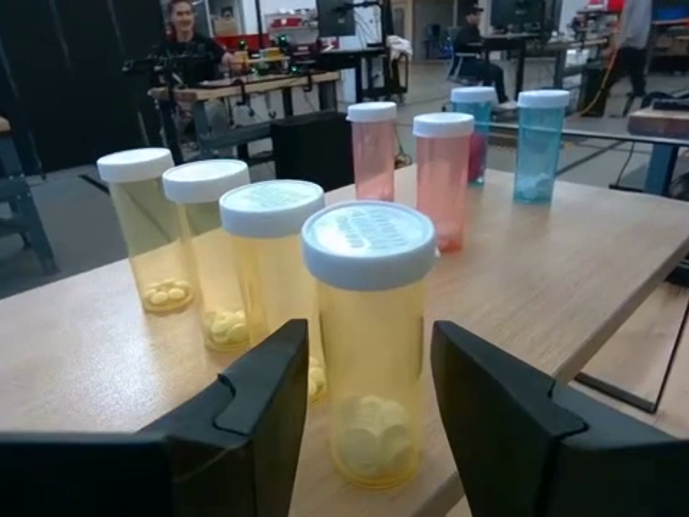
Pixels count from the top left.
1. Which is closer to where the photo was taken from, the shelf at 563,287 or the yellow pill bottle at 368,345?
the yellow pill bottle
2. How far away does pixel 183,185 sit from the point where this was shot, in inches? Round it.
5in
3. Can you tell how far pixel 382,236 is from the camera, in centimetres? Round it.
8cm
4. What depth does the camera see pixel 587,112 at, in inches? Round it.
186in
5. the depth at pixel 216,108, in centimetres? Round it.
331cm
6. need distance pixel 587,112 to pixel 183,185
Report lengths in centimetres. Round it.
542cm
